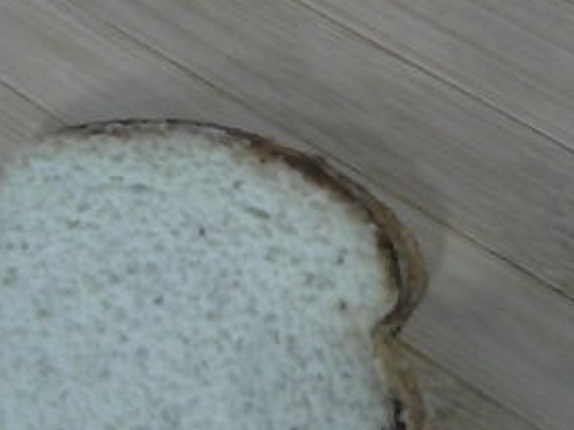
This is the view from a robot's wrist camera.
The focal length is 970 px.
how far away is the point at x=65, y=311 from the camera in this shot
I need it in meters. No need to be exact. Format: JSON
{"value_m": 0.17}
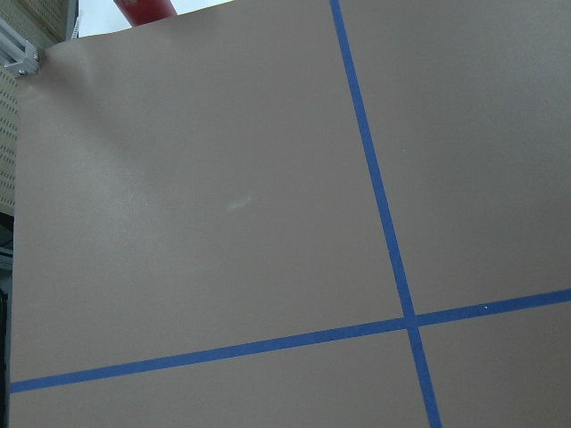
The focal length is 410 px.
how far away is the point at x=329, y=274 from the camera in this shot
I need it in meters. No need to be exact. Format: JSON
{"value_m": 0.39}
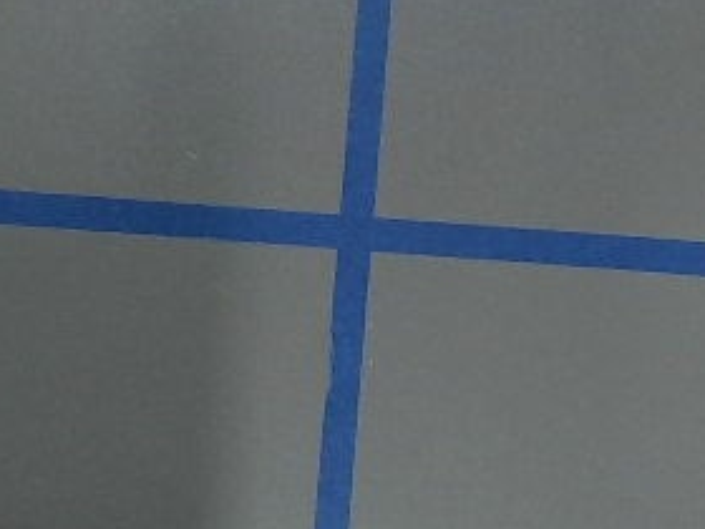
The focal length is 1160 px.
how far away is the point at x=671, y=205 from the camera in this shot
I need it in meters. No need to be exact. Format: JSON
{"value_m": 0.34}
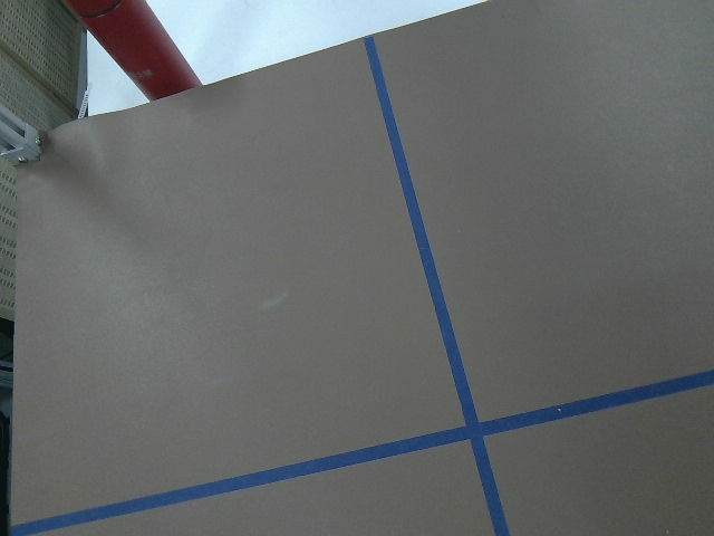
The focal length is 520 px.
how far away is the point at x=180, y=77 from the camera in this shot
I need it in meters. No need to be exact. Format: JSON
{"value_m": 0.58}
